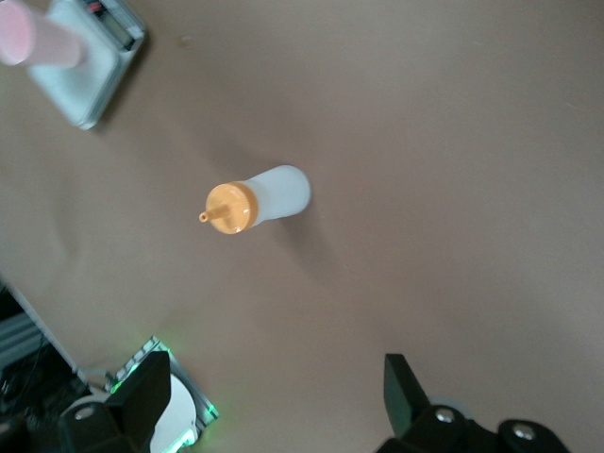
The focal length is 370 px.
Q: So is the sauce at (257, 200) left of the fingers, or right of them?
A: Left.
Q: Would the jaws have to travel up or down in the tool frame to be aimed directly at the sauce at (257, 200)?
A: Up.
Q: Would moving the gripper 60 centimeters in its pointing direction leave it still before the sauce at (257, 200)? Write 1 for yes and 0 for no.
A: 0
